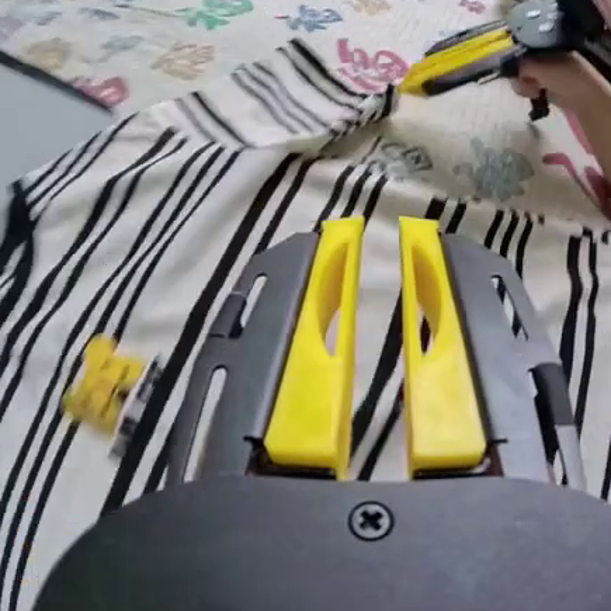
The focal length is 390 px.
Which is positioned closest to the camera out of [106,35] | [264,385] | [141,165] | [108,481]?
[264,385]

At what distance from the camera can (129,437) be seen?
0.901ft

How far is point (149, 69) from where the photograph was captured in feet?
1.437

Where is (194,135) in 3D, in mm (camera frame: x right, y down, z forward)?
(-124, -173, 388)

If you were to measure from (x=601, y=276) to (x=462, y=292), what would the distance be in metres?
0.323

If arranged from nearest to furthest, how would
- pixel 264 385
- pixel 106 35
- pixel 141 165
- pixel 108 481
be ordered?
1. pixel 264 385
2. pixel 108 481
3. pixel 141 165
4. pixel 106 35

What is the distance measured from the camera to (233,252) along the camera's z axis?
0.323 meters

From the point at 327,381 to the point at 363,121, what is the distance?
0.371 meters

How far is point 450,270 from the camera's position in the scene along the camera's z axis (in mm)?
94

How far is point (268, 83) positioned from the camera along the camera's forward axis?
16.28 inches

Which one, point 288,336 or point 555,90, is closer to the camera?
point 288,336

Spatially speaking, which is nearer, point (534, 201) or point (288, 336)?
point (288, 336)

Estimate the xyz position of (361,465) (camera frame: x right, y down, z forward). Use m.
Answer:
(0.035, 0.112, 0.268)

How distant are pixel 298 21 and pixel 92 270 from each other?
0.426m

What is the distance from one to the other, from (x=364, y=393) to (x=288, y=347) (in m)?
0.208

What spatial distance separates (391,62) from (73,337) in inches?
18.11

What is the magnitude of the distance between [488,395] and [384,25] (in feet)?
1.856

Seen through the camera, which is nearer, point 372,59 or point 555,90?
point 555,90

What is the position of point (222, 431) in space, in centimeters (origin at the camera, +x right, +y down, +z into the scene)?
(-1.6, 2.4, 7.3)

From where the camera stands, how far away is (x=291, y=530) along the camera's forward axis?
54 mm

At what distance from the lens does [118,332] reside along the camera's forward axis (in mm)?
302

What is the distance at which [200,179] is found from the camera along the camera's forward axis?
34.3cm

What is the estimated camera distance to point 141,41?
1.520ft
